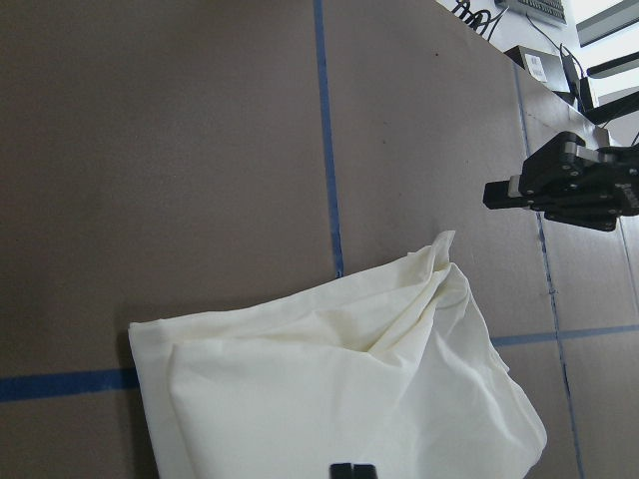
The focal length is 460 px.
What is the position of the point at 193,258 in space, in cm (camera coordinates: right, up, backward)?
(-7.4, -1.0, -27.1)

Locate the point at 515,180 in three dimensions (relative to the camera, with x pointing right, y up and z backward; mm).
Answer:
(176, 56, -417)

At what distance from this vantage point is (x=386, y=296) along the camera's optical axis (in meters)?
0.37

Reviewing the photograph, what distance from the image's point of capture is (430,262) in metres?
0.42

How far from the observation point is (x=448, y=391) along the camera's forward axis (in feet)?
1.29

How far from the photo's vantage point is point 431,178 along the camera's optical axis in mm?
470

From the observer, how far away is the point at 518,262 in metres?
0.57

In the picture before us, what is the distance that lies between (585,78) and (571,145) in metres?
0.95

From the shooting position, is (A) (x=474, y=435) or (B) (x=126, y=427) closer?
(B) (x=126, y=427)

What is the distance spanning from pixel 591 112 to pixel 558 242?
1.769ft

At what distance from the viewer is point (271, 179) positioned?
0.32 meters

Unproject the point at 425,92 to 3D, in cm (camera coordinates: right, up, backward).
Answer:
(11.3, 16.0, -49.6)

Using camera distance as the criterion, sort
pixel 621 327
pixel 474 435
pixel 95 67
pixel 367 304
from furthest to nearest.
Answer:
pixel 621 327
pixel 474 435
pixel 367 304
pixel 95 67

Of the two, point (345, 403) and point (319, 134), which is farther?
point (319, 134)

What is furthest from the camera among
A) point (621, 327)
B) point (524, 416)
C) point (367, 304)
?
point (621, 327)

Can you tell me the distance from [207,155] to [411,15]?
0.34m

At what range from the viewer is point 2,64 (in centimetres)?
22.2

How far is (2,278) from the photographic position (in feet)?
0.67

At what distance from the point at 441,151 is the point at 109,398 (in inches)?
15.58

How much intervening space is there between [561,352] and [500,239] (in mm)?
188

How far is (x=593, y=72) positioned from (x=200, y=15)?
2.655ft

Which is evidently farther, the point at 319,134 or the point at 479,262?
the point at 479,262

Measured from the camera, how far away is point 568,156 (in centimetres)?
34.8
